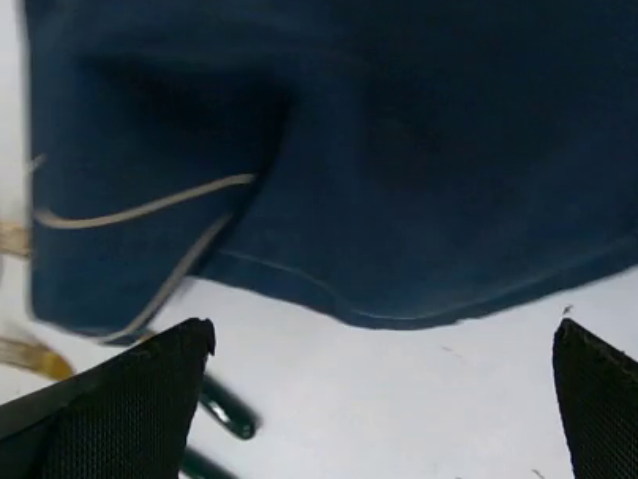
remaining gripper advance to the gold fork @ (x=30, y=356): 11.9 cm.
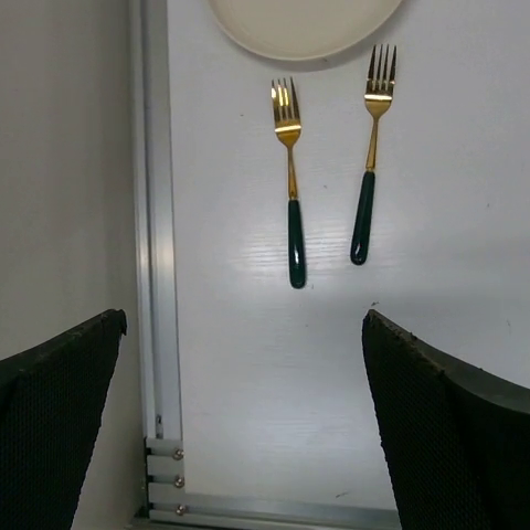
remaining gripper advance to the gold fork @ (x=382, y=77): 29.6 cm.
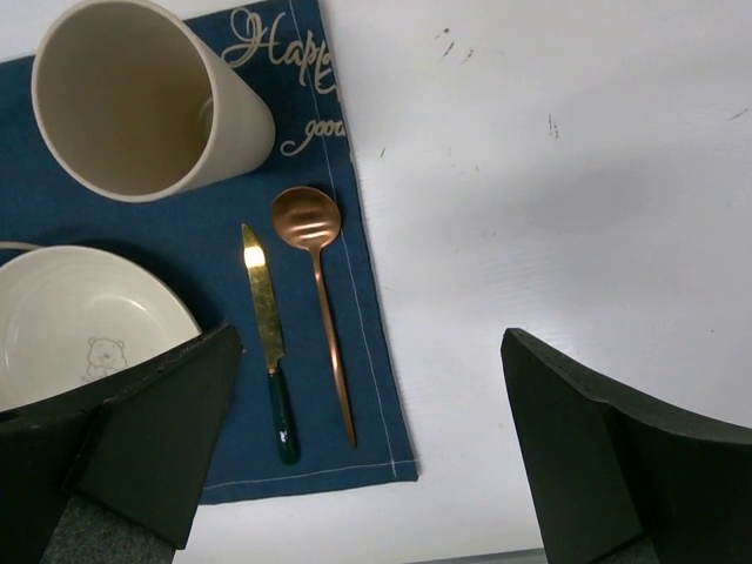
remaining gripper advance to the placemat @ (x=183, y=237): 16.3 cm.
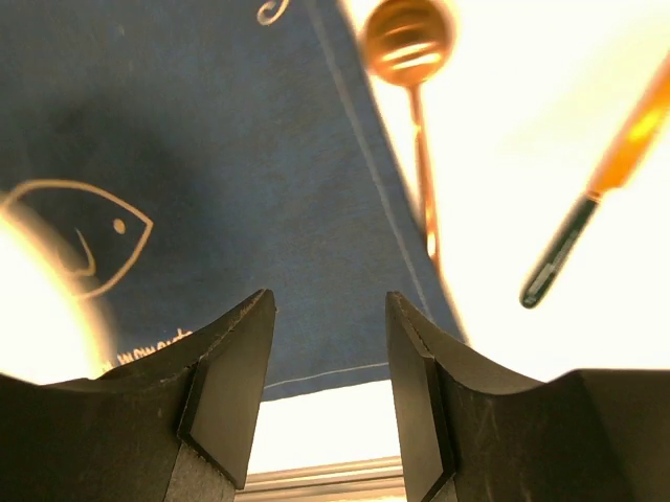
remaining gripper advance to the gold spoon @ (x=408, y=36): 14.9 cm.
